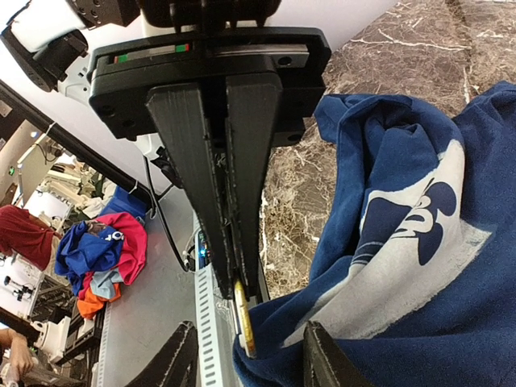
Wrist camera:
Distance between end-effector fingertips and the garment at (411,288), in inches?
3.8 in
